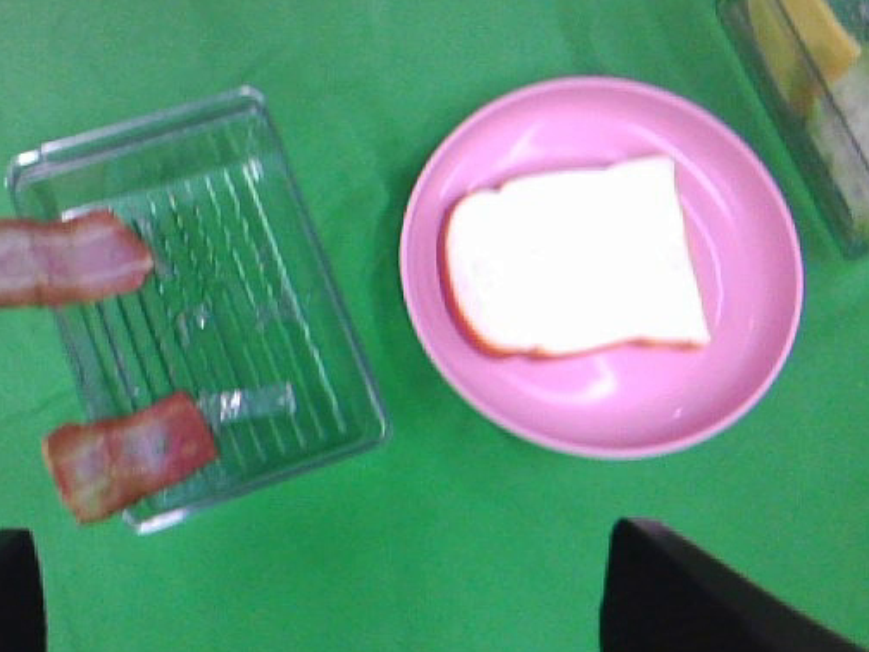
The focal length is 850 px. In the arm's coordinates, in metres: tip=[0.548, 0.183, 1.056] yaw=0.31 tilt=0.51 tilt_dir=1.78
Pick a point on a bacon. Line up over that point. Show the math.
Bacon: at (19, 261)
Spot straight below the gripper: (273, 510)
Offset right in the image ~ -0.117 m
Offset up in the image ~ 0.112 m
Image right, in the arm's axes = (cos(yaw), sin(yaw)) = (cos(0.31), sin(0.31)) = (0.952, 0.305)
Image up, in the arm's axes = (-sin(yaw), cos(yaw)) = (-0.305, 0.952)
Move = offset right * image right + offset up * image up = -0.117 * (0.952, 0.305) + 0.112 * (-0.305, 0.952) = (-0.146, 0.071) m
Target = tip + move = (0.548, 0.183) + (-0.146, 0.071) = (0.402, 0.254) m
Length of the move = sqrt((-0.146)**2 + 0.071**2) = 0.162 m
Lined up to begin with (within 0.02 m)? 0.162 >= 0.02, so no
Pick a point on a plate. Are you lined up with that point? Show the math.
Plate: at (621, 402)
Spot straight below the gripper: (273, 510)
Offset right in the image ~ 0.185 m
Offset up in the image ~ 0.058 m
Image right, in the arm's axes = (cos(yaw), sin(yaw)) = (cos(0.31), sin(0.31)) = (0.952, 0.305)
Image up, in the arm's axes = (-sin(yaw), cos(yaw)) = (-0.305, 0.952)
Move = offset right * image right + offset up * image up = 0.185 * (0.952, 0.305) + 0.058 * (-0.305, 0.952) = (0.158, 0.112) m
Target = tip + move = (0.548, 0.183) + (0.158, 0.112) = (0.706, 0.295) m
Length of the move = sqrt(0.158**2 + 0.112**2) = 0.194 m
Lined up (within 0.02 m)? 0.194 >= 0.02, so no
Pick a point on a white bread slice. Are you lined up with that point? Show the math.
White bread slice: at (568, 261)
Spot straight below the gripper: (273, 510)
Offset right in the image ~ 0.151 m
Offset up in the image ~ 0.130 m
Image right, in the arm's axes = (cos(yaw), sin(yaw)) = (cos(0.31), sin(0.31)) = (0.952, 0.305)
Image up, in the arm's axes = (-sin(yaw), cos(yaw)) = (-0.305, 0.952)
Move = offset right * image right + offset up * image up = 0.151 * (0.952, 0.305) + 0.130 * (-0.305, 0.952) = (0.104, 0.170) m
Target = tip + move = (0.548, 0.183) + (0.104, 0.170) = (0.652, 0.353) m
Length of the move = sqrt(0.104**2 + 0.170**2) = 0.199 m
Lined up (within 0.02 m)? 0.199 >= 0.02, so no
